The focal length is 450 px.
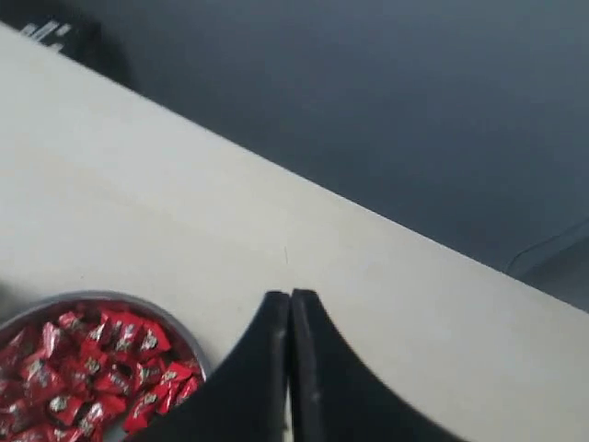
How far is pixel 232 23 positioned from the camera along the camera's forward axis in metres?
0.841

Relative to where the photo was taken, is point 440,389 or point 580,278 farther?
point 580,278

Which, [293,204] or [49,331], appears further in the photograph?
[293,204]

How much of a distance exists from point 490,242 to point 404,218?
19.9cm

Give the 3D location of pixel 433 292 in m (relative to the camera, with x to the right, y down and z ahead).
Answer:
(0.194, 0.124, 0.627)

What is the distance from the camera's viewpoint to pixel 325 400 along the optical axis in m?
0.069

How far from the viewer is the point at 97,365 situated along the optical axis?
1.373 feet

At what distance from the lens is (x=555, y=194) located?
0.895m

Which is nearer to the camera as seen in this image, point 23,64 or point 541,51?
point 23,64

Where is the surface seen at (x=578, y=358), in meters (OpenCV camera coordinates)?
(0.399, 0.219, 0.638)

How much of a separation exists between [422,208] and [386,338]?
1.743 feet

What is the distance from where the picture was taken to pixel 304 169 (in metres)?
1.074

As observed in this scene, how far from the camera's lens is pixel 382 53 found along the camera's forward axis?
2.553 feet

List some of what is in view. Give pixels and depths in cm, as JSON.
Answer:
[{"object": "bowl", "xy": [138, 301], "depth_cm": 45.4}]

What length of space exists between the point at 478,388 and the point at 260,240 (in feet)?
1.059

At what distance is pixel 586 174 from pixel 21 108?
926 millimetres

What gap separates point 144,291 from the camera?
500mm

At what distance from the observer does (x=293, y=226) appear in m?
0.615
